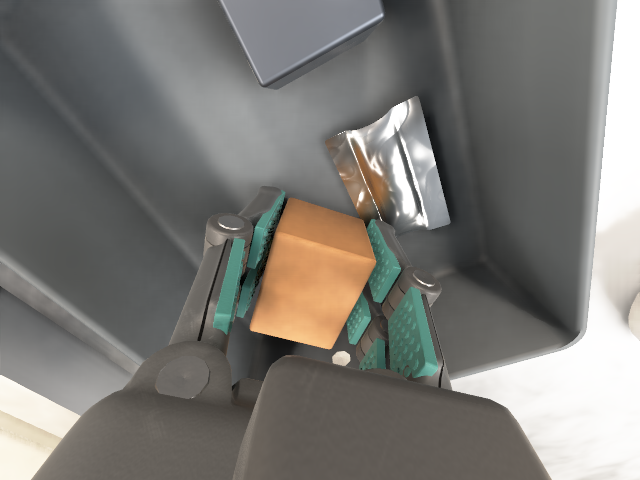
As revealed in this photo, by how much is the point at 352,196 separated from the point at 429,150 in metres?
0.043

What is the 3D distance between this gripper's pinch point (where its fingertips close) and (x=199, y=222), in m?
0.071

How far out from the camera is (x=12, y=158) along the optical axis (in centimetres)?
9.2

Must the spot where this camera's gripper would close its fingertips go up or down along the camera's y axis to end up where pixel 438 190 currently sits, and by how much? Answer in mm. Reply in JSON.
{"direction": "up", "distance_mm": 36}

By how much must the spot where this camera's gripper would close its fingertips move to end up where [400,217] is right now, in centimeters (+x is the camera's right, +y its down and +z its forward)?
(4.6, -2.2, 0.2)

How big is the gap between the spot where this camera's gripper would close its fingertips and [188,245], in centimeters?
8.0

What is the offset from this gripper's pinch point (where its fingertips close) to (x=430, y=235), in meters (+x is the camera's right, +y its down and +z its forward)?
(0.070, -0.013, 0.019)

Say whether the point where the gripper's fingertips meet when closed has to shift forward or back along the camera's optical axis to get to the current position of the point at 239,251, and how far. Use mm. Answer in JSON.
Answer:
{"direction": "back", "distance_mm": 56}

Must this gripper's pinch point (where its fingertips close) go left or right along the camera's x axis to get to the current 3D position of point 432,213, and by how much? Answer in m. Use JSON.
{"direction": "right", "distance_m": 0.065}

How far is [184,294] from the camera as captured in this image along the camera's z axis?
0.468ft

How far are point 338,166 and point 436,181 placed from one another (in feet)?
0.165

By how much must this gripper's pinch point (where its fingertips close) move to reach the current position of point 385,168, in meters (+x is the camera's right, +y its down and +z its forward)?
(0.034, -0.045, -0.013)

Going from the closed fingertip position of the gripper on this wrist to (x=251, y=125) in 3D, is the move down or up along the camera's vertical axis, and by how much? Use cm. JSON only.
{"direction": "up", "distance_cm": 6.5}

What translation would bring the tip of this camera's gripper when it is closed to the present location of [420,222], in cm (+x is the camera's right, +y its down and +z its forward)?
(5.9, -2.0, 0.5)

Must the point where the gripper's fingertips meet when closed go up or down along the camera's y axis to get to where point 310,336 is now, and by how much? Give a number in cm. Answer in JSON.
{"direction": "down", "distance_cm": 3.9}

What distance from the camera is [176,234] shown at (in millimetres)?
150

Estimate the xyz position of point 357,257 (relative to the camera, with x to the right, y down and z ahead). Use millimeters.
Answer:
(16, 7, 106)

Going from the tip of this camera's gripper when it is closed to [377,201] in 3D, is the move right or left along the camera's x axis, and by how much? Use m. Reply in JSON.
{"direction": "right", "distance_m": 0.034}

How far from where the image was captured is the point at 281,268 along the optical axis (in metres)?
0.109

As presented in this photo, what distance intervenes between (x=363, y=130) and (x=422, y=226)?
6.3cm
